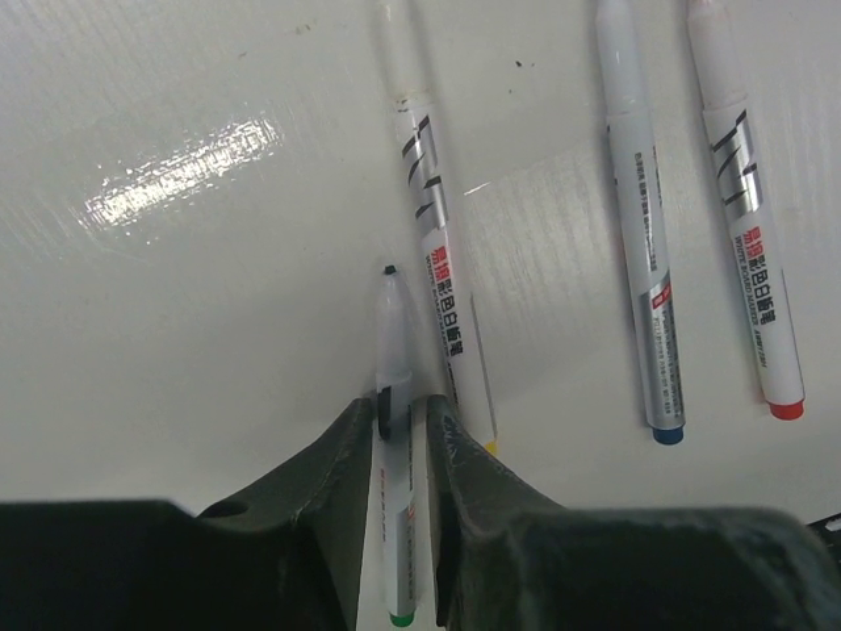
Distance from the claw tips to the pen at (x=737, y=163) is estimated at 4.2 in.
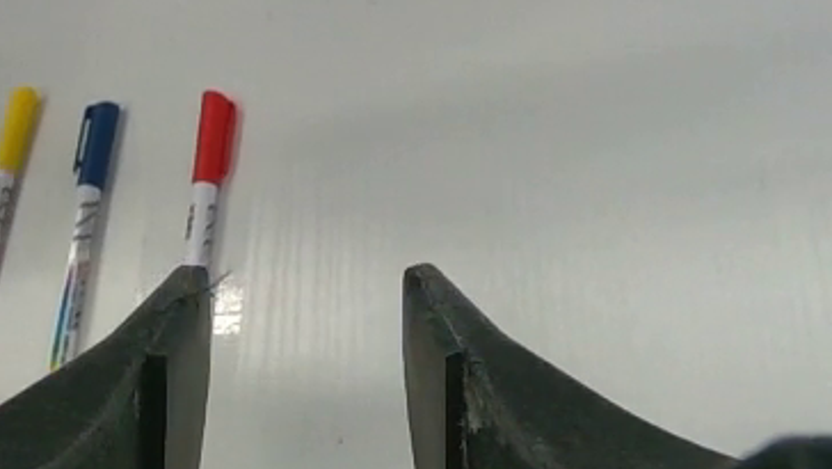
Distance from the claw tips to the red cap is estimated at 9.0 in.
